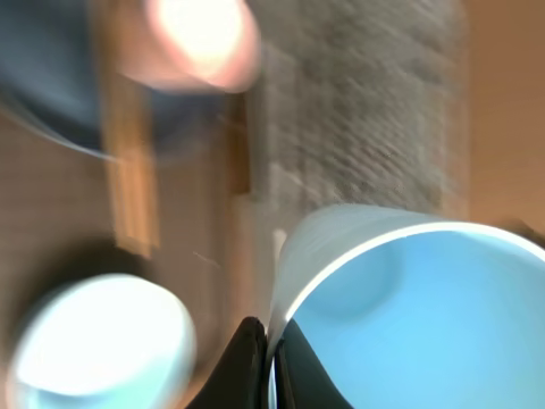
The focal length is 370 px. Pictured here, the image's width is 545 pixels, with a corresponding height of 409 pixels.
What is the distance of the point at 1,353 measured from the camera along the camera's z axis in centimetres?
24.5

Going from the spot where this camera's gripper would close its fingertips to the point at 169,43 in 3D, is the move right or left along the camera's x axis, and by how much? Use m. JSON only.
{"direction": "left", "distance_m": 0.066}

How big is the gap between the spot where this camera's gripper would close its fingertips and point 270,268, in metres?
0.30

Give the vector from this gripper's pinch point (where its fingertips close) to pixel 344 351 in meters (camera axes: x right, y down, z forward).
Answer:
(0.031, 0.022, 0.045)

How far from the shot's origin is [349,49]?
54.3 centimetres

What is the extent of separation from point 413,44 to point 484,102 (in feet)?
0.73

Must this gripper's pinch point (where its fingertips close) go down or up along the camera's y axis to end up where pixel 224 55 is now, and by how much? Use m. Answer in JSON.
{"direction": "up", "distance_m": 0.147}

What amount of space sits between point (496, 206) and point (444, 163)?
138 mm

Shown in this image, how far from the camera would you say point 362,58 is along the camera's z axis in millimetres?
565

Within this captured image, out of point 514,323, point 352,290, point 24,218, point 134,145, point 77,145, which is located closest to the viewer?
point 514,323

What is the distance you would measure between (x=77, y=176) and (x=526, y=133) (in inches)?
31.59

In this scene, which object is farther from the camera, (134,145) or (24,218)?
(134,145)

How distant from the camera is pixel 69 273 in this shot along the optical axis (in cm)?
27.8

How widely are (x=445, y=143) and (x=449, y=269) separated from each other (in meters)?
0.75

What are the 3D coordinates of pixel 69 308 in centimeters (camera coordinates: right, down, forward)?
(-15.5, 7.9, 27.6)

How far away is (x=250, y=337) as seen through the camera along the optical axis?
80mm

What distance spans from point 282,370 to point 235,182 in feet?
1.15

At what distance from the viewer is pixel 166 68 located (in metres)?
0.26

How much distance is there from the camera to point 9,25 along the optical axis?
23.9cm

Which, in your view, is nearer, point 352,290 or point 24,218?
point 352,290

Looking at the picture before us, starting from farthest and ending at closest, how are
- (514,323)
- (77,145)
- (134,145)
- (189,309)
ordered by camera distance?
1. (189,309)
2. (134,145)
3. (77,145)
4. (514,323)

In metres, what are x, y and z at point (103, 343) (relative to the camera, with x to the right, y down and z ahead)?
(-0.139, 0.115, 0.299)

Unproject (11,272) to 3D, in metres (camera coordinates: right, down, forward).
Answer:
(-0.180, 0.047, 0.248)

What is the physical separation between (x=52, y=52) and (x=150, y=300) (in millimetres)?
199

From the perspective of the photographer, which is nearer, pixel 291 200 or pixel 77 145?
pixel 77 145

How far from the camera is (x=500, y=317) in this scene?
0.12 meters

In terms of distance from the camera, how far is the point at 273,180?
0.38m
